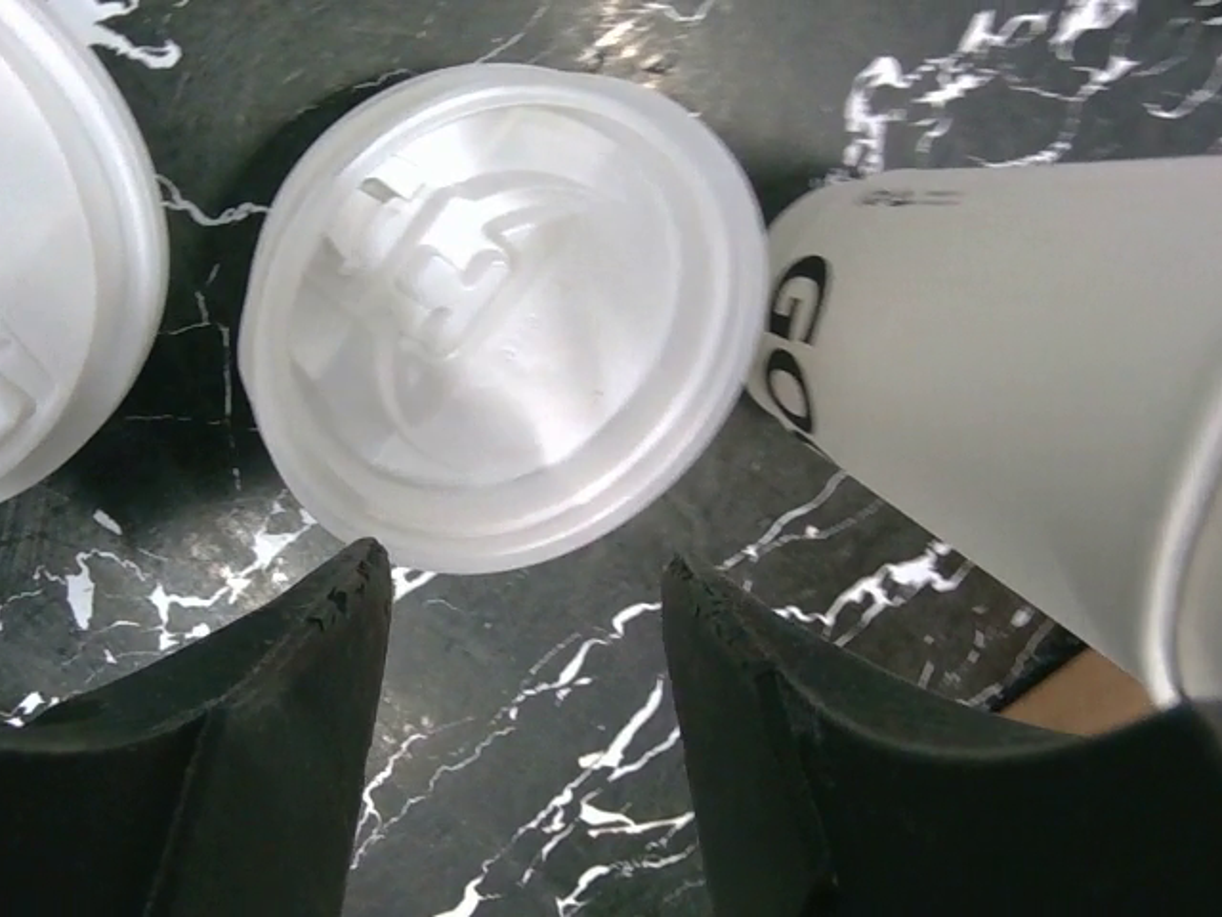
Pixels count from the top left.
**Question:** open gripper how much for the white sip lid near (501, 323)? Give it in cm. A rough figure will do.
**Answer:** Close to 9 centimetres.

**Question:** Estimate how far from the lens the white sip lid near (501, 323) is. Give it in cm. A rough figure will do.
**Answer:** It's 15 centimetres away.

